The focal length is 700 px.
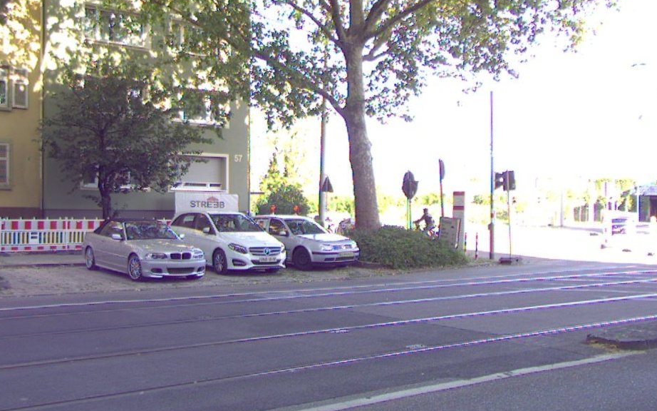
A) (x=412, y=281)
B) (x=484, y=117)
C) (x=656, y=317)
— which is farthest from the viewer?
(x=484, y=117)

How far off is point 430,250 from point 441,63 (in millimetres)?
12526

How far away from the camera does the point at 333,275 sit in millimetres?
17021

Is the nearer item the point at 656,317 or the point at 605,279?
the point at 656,317

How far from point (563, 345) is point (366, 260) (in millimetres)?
12467

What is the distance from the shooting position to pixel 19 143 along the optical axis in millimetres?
26016

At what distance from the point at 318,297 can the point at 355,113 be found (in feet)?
41.1

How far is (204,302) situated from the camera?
10.4 metres

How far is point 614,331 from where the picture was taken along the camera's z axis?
8.41 m

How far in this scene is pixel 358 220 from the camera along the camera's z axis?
22644 mm

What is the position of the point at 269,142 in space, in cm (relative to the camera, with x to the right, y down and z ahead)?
(-587, -593, 6854)

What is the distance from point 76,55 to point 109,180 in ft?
19.4

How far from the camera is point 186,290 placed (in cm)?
1239

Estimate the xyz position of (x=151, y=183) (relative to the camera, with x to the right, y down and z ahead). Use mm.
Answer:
(-7602, -907, 29426)

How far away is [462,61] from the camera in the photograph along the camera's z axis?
88.9ft

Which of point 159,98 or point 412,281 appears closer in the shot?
point 412,281

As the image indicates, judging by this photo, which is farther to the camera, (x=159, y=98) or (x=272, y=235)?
(x=159, y=98)

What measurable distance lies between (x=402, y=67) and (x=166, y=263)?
507 inches

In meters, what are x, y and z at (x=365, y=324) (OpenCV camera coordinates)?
(0.42, 1.41, 8.83)

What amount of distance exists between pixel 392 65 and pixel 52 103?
13219 millimetres

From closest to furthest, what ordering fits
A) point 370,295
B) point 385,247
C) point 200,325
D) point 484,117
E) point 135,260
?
1. point 200,325
2. point 370,295
3. point 135,260
4. point 385,247
5. point 484,117

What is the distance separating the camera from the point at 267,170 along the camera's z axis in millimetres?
68392

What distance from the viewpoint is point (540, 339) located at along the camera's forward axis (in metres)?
8.19
